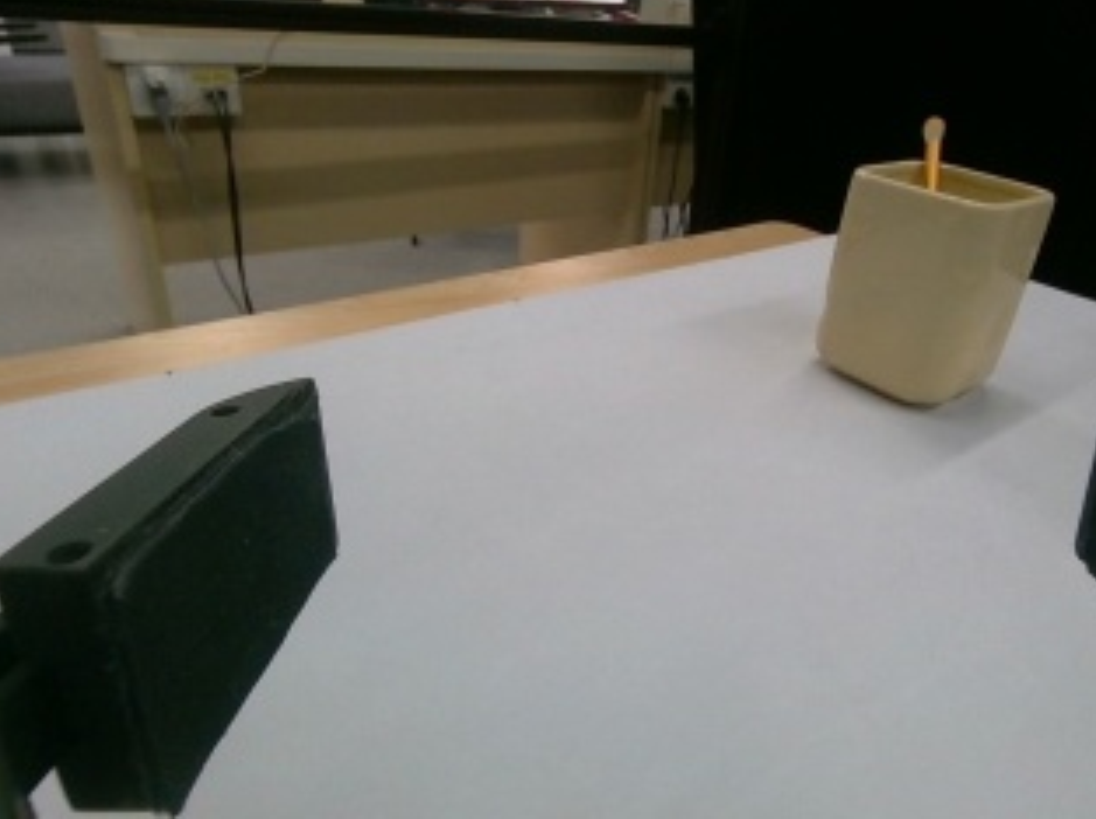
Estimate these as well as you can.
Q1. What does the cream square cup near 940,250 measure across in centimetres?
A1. 9.6 cm

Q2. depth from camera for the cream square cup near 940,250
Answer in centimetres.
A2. 36.3 cm

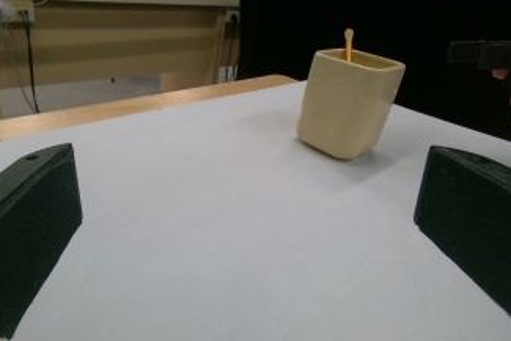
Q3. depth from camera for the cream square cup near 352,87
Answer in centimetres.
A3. 35.9 cm

